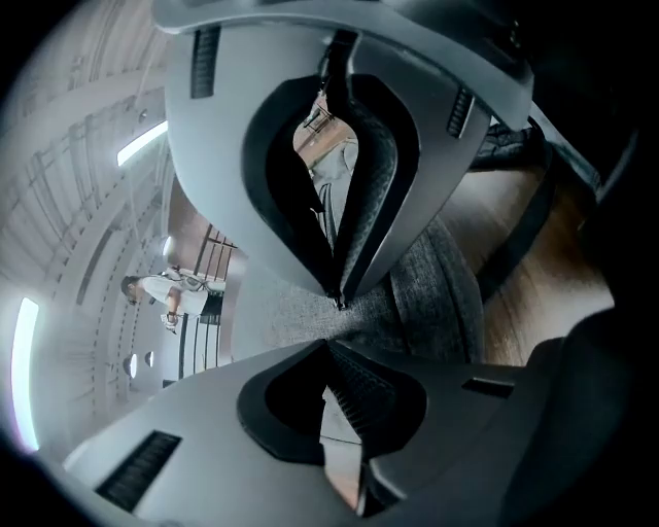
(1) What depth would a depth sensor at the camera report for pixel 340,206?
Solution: Approximately 157 mm
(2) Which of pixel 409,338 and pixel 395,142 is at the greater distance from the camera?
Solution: Pixel 409,338
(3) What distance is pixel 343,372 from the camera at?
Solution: Approximately 64 mm
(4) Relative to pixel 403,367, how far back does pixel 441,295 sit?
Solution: Approximately 28 mm
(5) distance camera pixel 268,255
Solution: Approximately 70 mm
